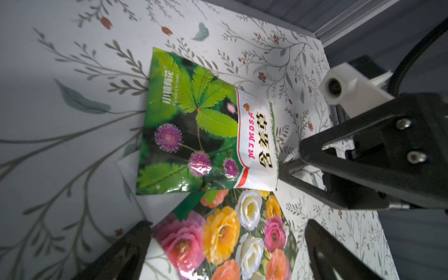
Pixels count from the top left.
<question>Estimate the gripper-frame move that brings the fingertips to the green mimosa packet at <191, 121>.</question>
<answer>left 2.5 centimeters, up 4.4 centimeters, forward 5.5 centimeters</answer>
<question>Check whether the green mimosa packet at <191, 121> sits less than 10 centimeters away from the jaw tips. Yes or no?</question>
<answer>yes</answer>
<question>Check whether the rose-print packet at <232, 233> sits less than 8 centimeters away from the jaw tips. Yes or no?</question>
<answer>yes</answer>
